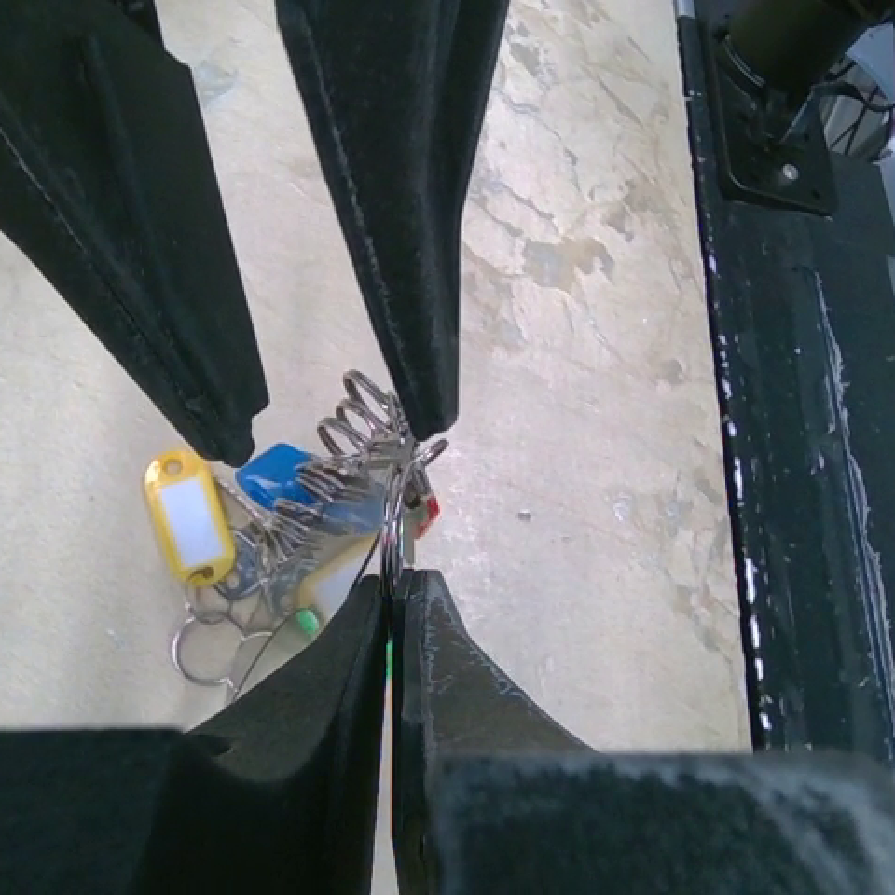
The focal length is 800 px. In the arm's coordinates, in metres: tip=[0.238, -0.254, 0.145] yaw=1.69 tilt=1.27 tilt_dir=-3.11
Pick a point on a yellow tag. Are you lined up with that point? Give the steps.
Yellow tag: at (179, 483)
Where the gripper would land if it went straight down: (313, 683)
Offset right in the picture ≈ -0.049 m
Offset up in the picture ≈ 0.057 m
Picture right, in the arm's axes = (cos(yaw), sin(yaw)) = (cos(1.69), sin(1.69)) = (-0.119, 0.993)
Picture up, in the arm's axes = (-sin(yaw), cos(yaw)) = (-0.993, -0.119)
Move = offset right · picture right + offset up · picture up = -0.049 · (-0.119, 0.993) + 0.057 · (-0.993, -0.119) = (-0.051, -0.055) m
Target = tip + move = (0.238, -0.254) + (-0.051, -0.055) = (0.187, -0.309) m
Distance to move = √((-0.051)² + (-0.055)²) = 0.075 m
Lined up (within 0.02 m)? 0.075 ≥ 0.02, so no
